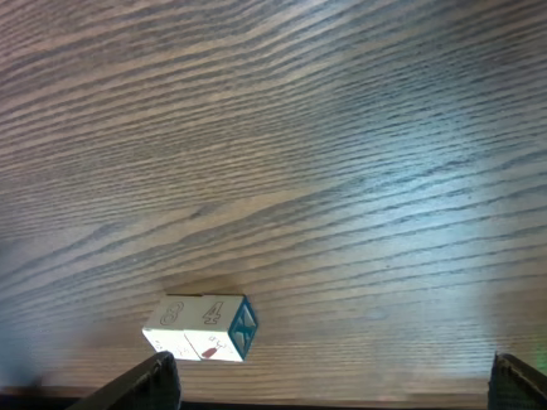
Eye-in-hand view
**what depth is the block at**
245 mm

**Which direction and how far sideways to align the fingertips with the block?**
Left 80 mm

